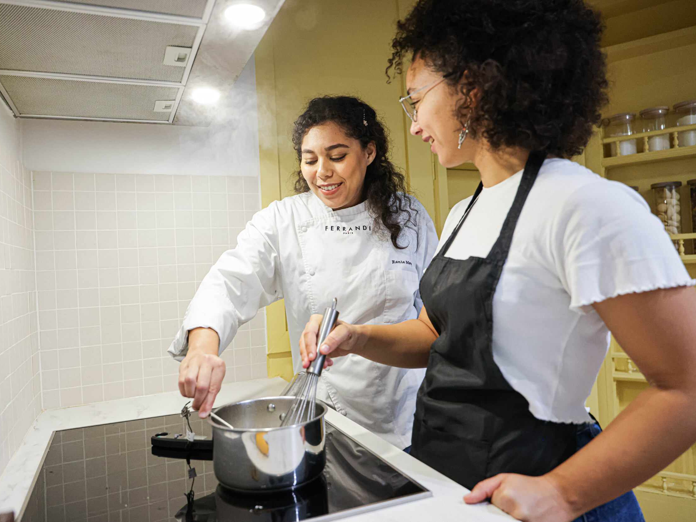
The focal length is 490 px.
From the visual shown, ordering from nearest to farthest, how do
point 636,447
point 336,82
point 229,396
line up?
point 636,447, point 229,396, point 336,82

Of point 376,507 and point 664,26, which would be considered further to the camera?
point 664,26

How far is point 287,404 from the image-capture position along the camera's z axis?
0.94 metres

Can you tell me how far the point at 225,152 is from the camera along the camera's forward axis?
6.54 feet

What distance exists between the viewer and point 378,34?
2.28 meters

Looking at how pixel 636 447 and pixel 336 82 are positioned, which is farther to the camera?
pixel 336 82

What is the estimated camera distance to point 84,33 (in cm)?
104

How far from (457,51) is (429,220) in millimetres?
811

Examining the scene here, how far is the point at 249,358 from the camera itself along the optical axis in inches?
80.3

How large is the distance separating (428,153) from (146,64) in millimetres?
1468

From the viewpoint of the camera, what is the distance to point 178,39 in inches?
43.5

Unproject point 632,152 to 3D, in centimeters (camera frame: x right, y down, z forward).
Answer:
(134, -51, 234)

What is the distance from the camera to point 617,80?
247 centimetres

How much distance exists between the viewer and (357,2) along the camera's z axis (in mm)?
2249

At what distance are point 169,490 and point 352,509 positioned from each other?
382 millimetres

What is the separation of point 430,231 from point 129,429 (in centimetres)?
106

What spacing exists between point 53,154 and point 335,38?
1.28m

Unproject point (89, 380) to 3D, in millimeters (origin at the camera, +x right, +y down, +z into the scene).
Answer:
(-962, 446, 1780)

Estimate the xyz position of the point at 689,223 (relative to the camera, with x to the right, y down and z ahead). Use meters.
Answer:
(1.57, -0.17, 2.29)

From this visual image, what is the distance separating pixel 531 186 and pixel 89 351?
5.51 feet

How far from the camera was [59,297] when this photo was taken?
175 cm

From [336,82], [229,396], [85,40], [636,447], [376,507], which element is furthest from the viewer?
[336,82]

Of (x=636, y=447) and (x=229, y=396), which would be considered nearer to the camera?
(x=636, y=447)
